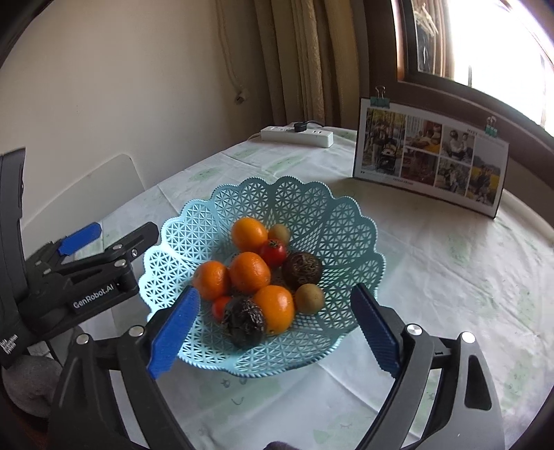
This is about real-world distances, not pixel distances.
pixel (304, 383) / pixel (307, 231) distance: 16 centimetres
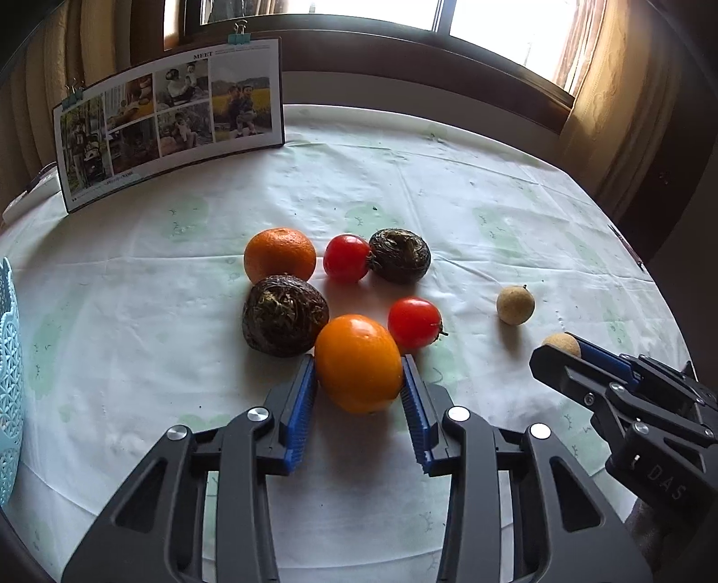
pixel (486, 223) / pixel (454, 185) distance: 6 centimetres
